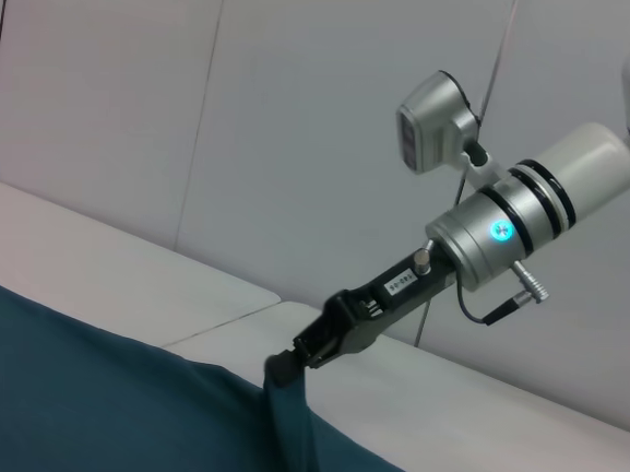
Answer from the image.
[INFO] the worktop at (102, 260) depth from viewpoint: 0.846m
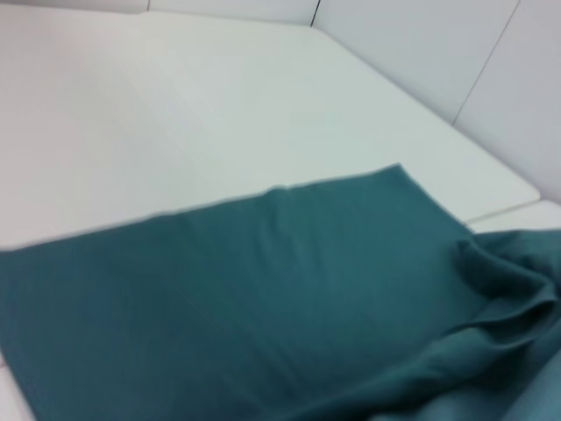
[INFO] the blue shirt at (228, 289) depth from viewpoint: 0.445m
